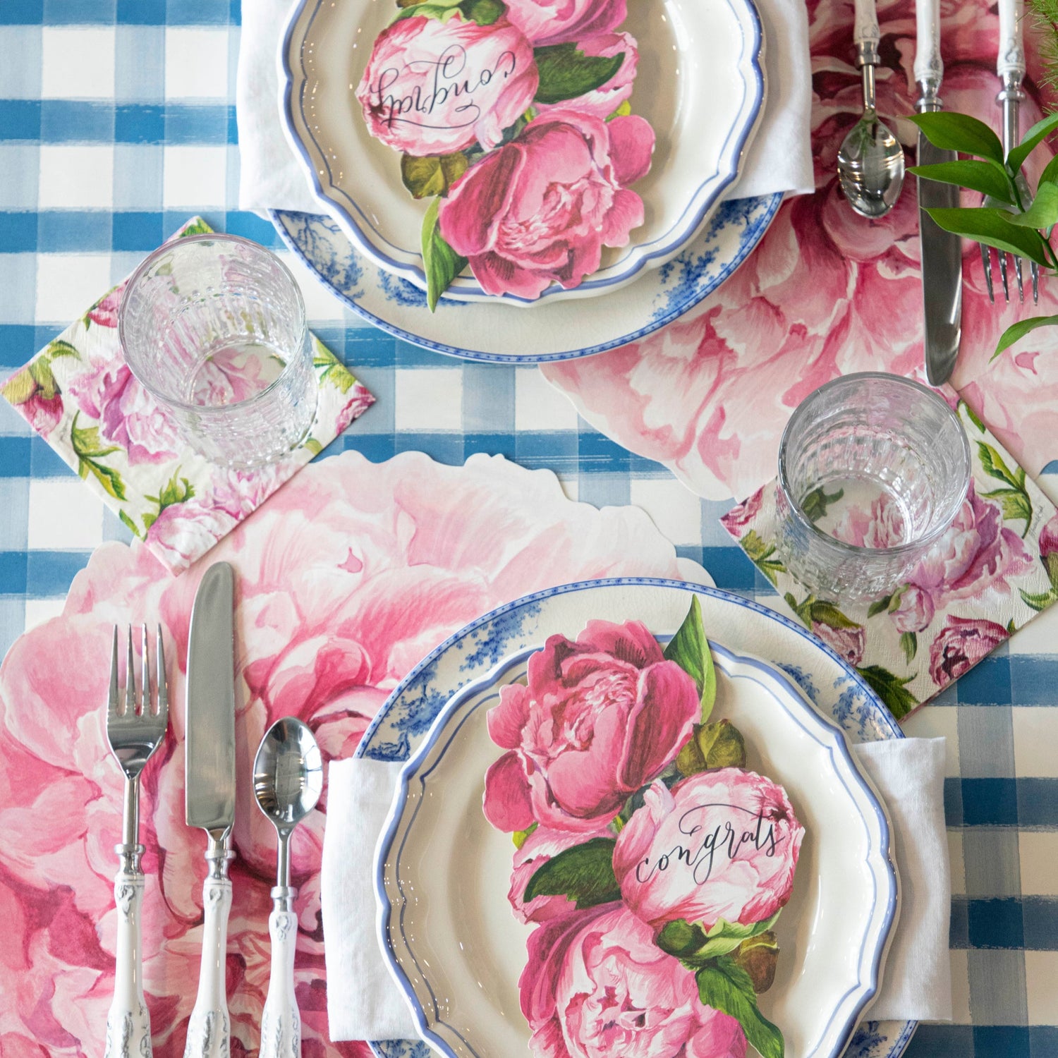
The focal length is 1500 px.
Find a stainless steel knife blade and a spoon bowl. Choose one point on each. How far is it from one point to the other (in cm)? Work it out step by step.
Stainless steel knife blade: at (211, 706), depth ≈ 67.8 cm
Spoon bowl: at (288, 774), depth ≈ 67.3 cm
Offset across the image ≈ 4.6 cm
Depth offset = 67.8 − 67.3 = 0.5 cm
Straight-line distance = √(offset across the image² + depth offset²) = √(4.6² + 0.5²) = 4.6 cm
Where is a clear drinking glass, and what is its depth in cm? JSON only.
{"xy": [221, 346], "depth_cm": 70.9}
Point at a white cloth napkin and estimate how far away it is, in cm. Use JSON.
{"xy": [905, 963], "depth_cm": 61.9}
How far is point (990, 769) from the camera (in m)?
0.676
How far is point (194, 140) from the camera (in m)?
0.722
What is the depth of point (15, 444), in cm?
71.1
